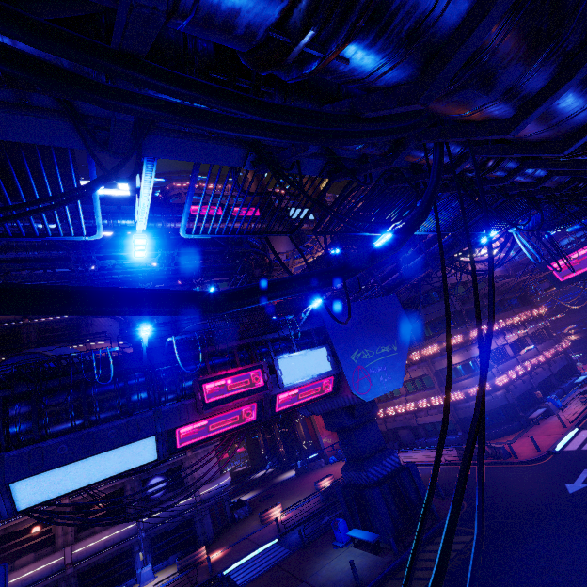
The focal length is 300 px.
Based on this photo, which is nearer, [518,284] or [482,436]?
[482,436]

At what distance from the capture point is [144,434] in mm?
12366

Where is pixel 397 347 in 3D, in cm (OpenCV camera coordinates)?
(705, 367, 2034)

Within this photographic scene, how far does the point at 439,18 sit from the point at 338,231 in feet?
21.7

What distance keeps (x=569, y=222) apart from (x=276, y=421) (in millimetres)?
44354

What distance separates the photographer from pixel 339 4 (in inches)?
68.1

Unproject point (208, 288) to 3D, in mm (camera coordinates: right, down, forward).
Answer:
(-15507, -927, 54977)

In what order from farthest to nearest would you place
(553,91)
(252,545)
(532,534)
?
(252,545), (532,534), (553,91)

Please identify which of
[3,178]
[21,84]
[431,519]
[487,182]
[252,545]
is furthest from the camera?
[3,178]

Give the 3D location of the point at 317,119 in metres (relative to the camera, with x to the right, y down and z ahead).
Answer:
(0.21, -1.49, 2.59)

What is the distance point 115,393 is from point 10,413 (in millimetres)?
3289

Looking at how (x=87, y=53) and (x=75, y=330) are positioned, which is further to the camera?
(x=75, y=330)

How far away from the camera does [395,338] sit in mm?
20673

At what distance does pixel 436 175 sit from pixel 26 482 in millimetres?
15232

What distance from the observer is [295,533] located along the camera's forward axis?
23.3m

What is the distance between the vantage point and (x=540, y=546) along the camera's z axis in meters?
12.7

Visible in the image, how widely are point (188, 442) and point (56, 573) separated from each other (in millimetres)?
21491

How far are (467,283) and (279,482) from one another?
117 feet

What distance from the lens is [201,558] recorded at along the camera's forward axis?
24.3m

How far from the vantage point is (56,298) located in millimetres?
1220

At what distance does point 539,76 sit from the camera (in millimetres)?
2722

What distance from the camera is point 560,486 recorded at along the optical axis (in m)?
16.4

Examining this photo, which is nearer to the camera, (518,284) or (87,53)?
(87,53)
